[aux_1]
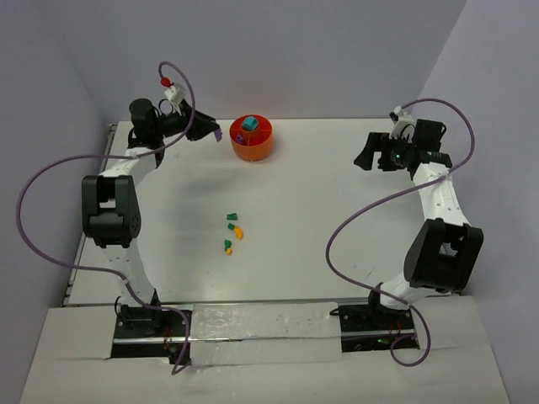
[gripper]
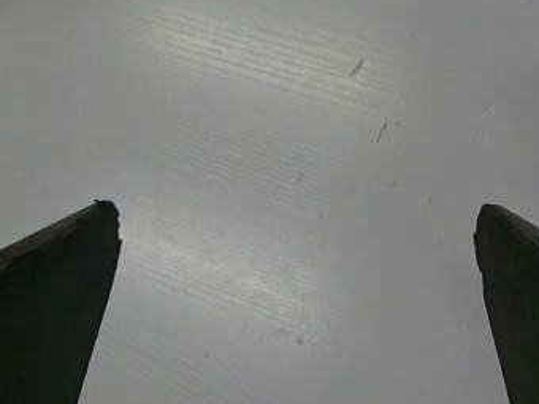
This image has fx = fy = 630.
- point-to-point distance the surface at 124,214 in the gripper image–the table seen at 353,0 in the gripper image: 19 centimetres
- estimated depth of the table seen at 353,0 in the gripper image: 32 centimetres
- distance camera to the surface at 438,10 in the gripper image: 30 centimetres
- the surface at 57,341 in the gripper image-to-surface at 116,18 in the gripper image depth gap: 26 centimetres
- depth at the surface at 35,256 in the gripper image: 11 centimetres
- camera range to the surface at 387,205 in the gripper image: 32 centimetres
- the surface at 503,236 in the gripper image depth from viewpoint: 12 centimetres
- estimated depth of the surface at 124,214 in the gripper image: 39 centimetres
